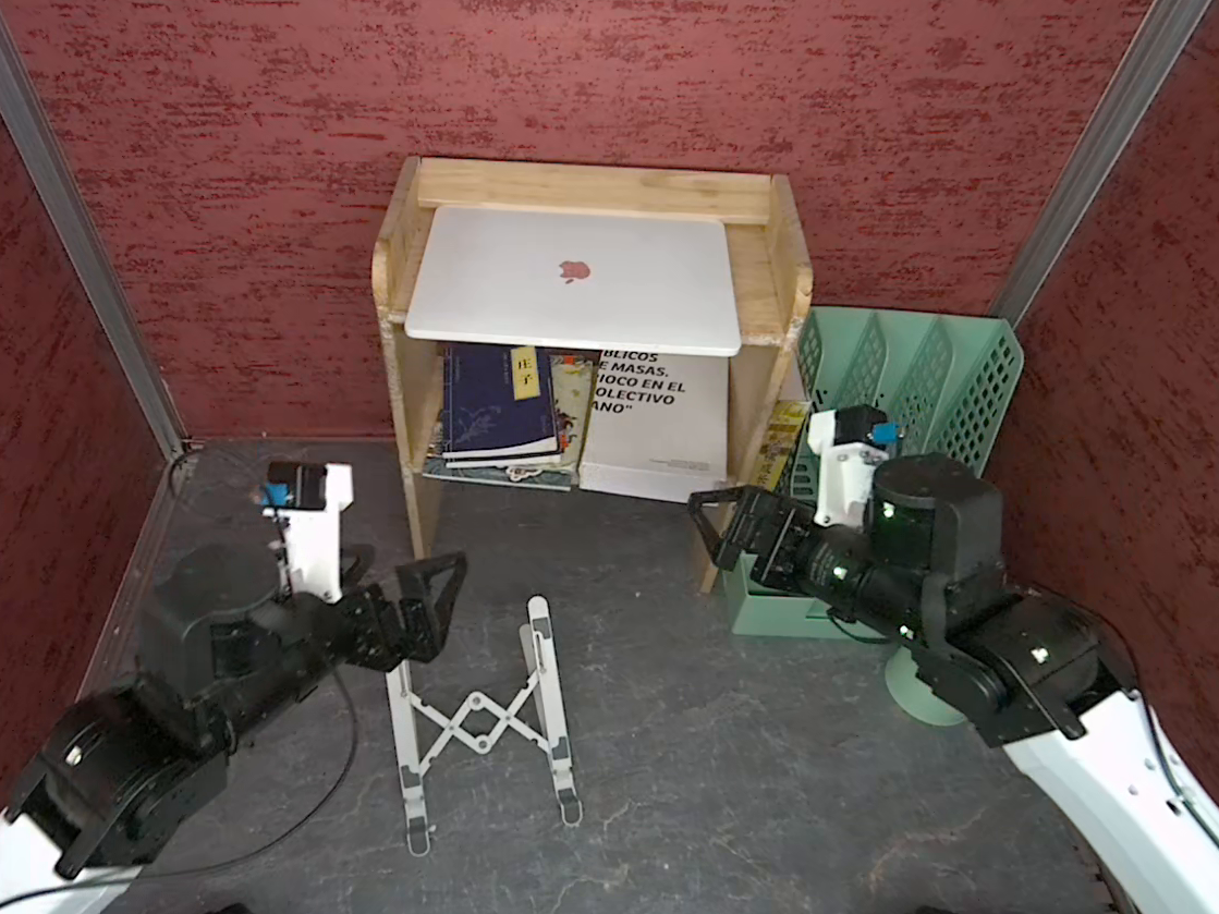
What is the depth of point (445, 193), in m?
0.838
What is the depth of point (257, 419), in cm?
123.0
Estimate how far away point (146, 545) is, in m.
1.167
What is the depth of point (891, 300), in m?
1.070
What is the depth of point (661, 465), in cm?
86.7
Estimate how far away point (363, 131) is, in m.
0.893
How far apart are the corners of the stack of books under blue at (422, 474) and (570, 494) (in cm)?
17.2
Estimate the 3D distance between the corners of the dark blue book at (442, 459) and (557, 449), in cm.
13.0
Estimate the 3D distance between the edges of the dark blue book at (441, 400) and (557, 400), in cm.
13.9
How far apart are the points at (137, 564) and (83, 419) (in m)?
0.233
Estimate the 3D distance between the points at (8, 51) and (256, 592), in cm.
76.3
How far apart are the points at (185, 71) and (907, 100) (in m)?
0.786
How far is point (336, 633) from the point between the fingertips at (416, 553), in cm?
11.6
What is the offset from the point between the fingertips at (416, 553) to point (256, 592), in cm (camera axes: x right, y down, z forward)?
-6.0, 1.1, -19.5
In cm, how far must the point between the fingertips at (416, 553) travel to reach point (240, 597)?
21.0
